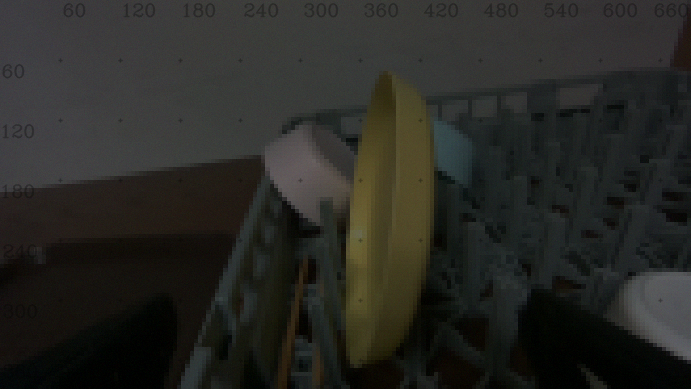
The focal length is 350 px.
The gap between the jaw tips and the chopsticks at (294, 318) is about 0.206 metres.
